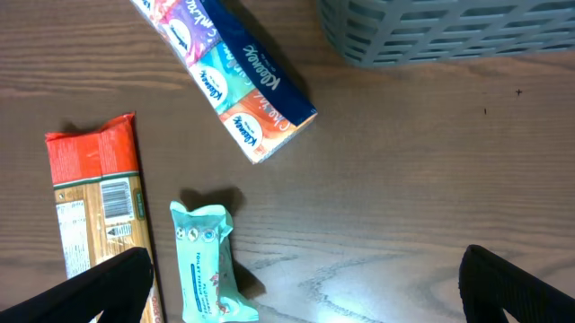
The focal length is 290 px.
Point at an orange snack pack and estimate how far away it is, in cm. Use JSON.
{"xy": [99, 196], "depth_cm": 29.6}
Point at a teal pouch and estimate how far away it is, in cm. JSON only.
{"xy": [216, 304], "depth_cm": 26.7}
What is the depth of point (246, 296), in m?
0.312
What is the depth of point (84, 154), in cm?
29.8
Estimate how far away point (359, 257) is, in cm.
30.5
